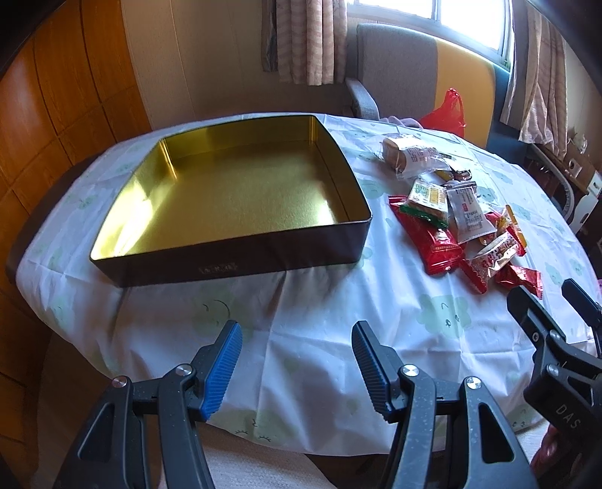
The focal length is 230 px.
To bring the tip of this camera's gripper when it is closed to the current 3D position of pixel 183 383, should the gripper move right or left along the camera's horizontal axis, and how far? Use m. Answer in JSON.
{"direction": "left", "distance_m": 0.039}

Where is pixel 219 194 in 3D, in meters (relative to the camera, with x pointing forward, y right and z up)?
(0.286, -0.101, 0.090)

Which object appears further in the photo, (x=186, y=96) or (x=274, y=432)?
(x=186, y=96)

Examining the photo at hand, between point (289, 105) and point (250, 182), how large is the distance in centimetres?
122.0

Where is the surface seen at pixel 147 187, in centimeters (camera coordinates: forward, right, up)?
(28.1, -22.3, 11.2)

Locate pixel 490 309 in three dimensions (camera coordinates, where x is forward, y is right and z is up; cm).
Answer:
(17.6, 20.5, -4.9)

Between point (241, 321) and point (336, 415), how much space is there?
0.11 m

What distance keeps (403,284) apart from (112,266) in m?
0.28

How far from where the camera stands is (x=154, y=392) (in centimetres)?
6.3

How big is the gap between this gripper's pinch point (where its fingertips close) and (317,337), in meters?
0.05

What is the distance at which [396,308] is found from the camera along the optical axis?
0.604ft

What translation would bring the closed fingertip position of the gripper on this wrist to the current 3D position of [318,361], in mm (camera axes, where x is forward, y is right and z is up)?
(32, 17, -40)

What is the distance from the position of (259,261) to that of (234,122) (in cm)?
27.9

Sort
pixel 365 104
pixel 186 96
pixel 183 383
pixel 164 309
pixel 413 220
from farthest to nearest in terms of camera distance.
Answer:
pixel 186 96 → pixel 365 104 → pixel 413 220 → pixel 164 309 → pixel 183 383

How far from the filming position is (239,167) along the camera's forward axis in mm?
323

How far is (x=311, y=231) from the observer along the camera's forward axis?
17.1 cm

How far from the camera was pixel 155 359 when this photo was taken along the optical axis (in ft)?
0.54

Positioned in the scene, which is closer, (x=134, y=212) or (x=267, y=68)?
(x=134, y=212)

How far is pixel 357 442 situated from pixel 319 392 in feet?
0.18

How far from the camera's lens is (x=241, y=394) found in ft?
0.50

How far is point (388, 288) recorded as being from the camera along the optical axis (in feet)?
0.64

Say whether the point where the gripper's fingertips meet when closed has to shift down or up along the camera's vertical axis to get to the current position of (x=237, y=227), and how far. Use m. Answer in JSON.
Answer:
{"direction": "up", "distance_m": 0.073}

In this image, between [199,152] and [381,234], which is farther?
[199,152]

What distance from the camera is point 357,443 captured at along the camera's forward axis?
0.13m

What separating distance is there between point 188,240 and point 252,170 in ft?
0.48

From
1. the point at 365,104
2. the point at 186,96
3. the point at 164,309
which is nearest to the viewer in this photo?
the point at 164,309

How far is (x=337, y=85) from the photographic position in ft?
3.33
